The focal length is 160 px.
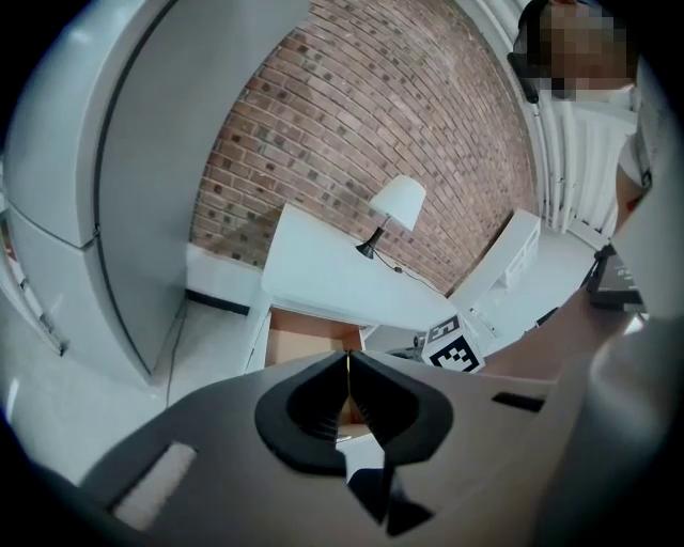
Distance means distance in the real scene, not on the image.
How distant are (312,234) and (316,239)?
3.4 cm

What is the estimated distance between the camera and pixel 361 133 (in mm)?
605

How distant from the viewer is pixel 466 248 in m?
1.274

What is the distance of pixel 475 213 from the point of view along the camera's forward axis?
1.062 metres

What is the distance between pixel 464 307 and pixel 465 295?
12.1 centimetres

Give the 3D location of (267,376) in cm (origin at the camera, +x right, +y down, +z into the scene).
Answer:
(-3.6, 5.0, 6.4)

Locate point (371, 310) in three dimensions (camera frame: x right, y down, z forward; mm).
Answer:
(61, 88, 358)

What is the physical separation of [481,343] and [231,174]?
2.163 m

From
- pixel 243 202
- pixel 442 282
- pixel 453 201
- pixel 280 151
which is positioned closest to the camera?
pixel 280 151

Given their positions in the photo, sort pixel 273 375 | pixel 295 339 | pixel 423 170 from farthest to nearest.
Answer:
pixel 423 170
pixel 295 339
pixel 273 375

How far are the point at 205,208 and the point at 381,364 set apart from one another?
3.000ft

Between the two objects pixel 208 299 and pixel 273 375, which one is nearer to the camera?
pixel 273 375

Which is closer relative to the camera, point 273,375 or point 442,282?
point 273,375

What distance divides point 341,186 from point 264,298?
637 millimetres

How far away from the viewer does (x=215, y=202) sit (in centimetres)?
59.7

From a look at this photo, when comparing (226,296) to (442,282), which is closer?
(226,296)

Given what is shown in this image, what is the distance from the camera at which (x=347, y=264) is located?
20.03 inches

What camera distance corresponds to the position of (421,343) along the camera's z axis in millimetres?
227

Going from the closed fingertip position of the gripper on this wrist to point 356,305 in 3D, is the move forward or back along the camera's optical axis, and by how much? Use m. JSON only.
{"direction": "forward", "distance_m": 0.230}

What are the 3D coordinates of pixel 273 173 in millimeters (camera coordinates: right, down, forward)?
(-314, -432, 615)

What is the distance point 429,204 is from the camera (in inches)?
36.10

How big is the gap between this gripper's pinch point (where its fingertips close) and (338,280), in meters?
0.278

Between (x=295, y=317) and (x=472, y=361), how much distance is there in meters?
0.378

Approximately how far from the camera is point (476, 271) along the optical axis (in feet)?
4.533

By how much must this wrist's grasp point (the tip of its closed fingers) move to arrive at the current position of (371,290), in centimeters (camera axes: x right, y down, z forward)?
(6.7, -0.1, 34.0)

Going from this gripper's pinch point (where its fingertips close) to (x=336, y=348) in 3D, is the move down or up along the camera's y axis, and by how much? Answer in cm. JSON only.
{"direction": "down", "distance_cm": 20.9}

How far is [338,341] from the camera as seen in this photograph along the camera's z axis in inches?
21.34
